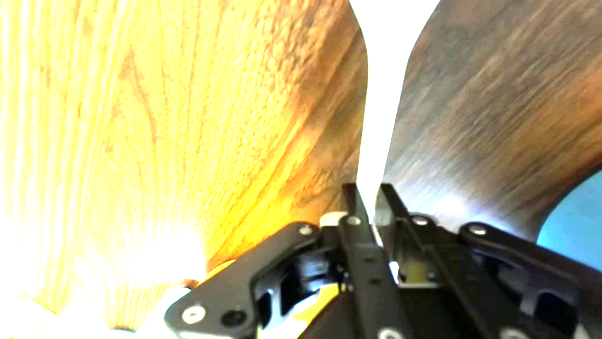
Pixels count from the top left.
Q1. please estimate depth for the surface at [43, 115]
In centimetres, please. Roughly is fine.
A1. 18

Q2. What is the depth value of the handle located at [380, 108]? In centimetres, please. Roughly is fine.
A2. 14

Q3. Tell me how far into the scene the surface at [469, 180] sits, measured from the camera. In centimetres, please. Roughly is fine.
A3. 19

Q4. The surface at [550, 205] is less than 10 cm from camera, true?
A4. no

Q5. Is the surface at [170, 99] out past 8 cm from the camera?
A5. yes

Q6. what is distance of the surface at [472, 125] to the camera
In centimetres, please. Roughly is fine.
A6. 17

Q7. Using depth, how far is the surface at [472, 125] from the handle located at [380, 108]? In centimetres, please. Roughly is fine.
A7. 6

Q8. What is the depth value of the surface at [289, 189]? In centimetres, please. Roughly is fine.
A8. 20

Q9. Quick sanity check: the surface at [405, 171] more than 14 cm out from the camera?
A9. yes

